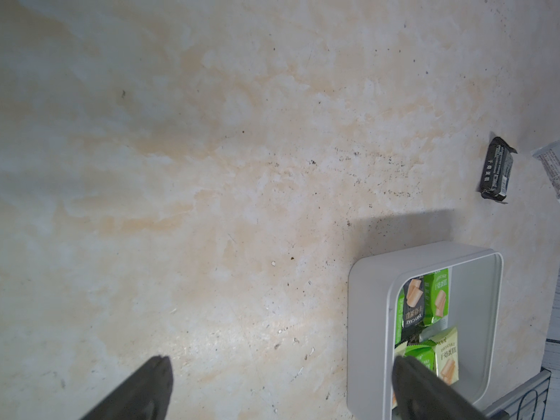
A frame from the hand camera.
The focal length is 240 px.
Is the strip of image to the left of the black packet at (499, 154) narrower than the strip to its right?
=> No.
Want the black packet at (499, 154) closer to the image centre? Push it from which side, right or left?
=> Right.
